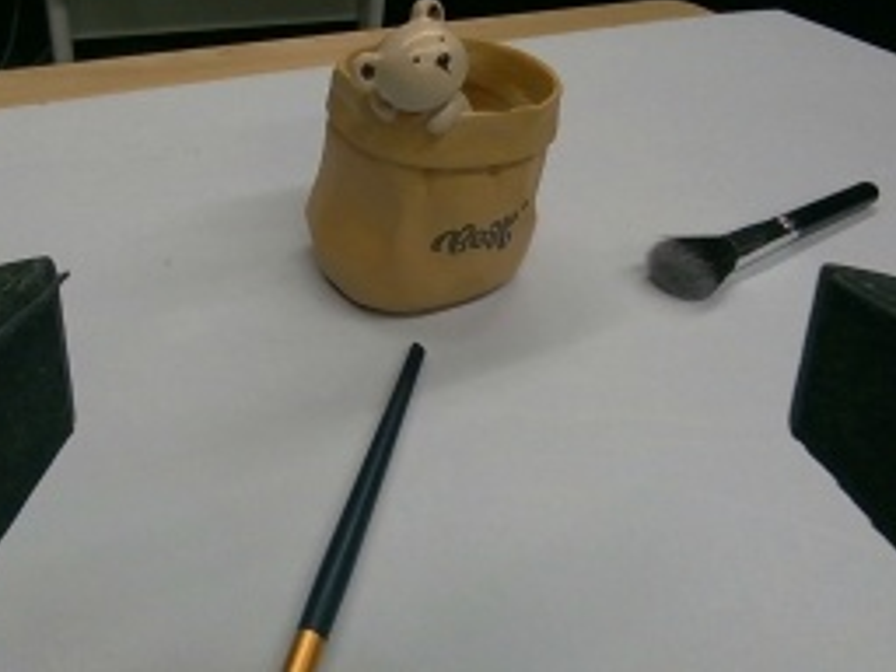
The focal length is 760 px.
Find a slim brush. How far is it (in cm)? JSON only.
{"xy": [687, 260], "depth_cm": 28.7}
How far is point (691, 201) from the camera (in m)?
0.359
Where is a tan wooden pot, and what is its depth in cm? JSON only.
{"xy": [421, 208], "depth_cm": 24.5}
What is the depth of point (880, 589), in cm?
19.7
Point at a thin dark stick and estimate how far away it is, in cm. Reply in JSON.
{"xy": [337, 558], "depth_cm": 18.8}
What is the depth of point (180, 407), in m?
0.228
